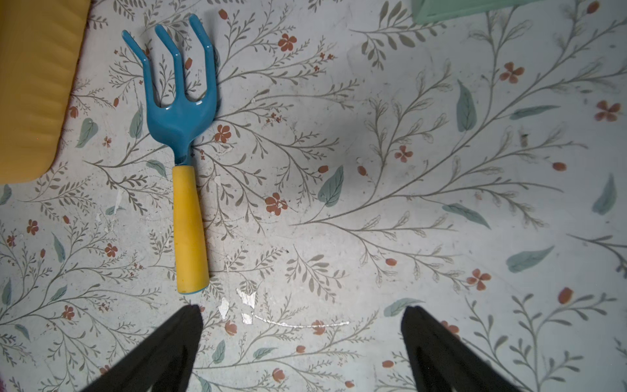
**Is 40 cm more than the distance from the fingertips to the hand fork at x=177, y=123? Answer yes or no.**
Yes

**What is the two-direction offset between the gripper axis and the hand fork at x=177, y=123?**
Left 11.8 cm, then up 5.1 cm

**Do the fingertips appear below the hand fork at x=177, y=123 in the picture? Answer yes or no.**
Yes

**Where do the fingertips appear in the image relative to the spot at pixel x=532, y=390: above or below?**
Above

